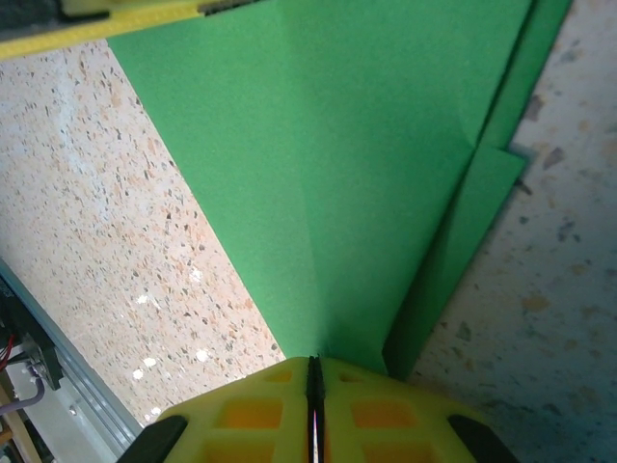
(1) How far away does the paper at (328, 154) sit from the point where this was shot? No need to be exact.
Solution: That's 3 in.
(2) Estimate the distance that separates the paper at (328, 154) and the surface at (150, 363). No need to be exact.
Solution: About 6 in.
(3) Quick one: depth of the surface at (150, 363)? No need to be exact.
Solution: About 7 in.
